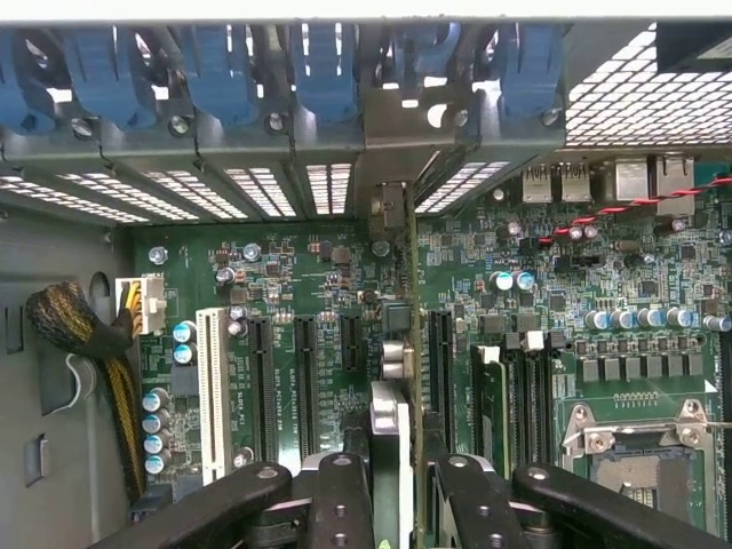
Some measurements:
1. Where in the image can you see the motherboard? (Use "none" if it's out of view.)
[321, 287]
